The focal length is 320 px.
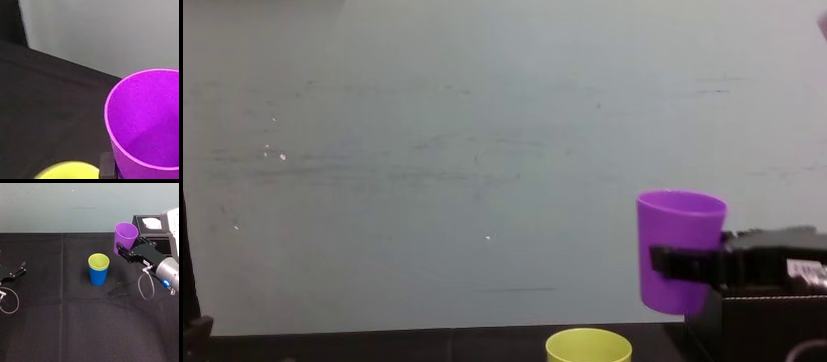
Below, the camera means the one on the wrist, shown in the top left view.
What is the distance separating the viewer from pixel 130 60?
0.851 m

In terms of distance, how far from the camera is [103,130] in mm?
438

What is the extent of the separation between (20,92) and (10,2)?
0.398m

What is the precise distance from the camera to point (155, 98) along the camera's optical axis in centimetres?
18.1

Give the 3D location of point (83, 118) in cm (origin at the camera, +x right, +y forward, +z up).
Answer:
(-0.7, 46.2, -4.0)

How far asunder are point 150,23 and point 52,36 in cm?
36.1

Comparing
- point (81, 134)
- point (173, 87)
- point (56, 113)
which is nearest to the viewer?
point (173, 87)

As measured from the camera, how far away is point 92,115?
0.464m

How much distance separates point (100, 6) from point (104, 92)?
1.262 ft

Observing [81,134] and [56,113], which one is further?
[56,113]

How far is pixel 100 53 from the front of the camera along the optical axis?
2.995ft

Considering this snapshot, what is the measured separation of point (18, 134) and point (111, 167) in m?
0.297

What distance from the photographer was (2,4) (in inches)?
33.64

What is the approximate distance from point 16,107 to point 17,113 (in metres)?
0.014

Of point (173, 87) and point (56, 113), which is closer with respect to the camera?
point (173, 87)

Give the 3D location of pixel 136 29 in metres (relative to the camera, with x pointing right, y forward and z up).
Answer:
(0.116, 0.785, 0.149)

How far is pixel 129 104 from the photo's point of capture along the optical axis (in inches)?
7.07

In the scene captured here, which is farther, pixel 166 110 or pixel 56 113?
pixel 56 113

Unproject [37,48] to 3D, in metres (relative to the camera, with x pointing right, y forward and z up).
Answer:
(-0.166, 1.083, 0.136)

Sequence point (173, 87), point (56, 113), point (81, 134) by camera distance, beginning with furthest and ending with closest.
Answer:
point (56, 113) > point (81, 134) > point (173, 87)

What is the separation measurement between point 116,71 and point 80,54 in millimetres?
129

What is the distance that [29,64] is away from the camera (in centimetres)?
58.8

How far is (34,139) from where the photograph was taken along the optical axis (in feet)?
1.440
